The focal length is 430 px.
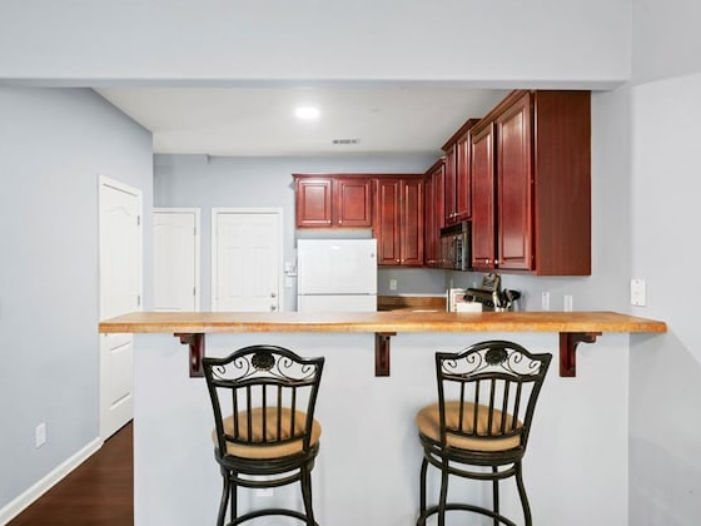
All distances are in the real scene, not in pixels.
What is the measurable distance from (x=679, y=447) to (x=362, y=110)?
281 centimetres

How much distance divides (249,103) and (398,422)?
8.17ft

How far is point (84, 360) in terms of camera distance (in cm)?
291

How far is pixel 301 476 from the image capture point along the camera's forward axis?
5.40 feet

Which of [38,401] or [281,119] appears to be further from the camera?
[281,119]

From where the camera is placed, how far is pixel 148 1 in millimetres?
1913

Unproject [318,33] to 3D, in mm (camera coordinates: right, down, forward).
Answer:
(-149, -1054, 1972)

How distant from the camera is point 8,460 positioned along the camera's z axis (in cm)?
222

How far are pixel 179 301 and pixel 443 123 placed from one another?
343cm

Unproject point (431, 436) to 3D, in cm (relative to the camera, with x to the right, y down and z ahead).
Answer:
(32, 69, 173)

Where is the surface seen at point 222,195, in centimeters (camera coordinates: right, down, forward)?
(-148, -77, 491)

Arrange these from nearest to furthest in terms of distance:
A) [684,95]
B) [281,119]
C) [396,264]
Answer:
[684,95], [281,119], [396,264]

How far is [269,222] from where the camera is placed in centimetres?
493

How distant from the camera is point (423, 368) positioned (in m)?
2.06

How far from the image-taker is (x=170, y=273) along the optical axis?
4.90m

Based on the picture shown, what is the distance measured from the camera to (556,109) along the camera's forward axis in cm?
228

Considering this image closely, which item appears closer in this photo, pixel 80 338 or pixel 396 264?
pixel 80 338

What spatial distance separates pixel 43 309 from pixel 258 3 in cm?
211

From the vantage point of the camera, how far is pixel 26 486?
2.36 meters

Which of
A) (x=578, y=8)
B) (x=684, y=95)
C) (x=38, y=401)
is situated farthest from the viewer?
(x=38, y=401)

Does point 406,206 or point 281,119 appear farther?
point 406,206

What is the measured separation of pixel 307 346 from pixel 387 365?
15.2 inches

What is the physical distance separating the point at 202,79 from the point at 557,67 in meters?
1.62
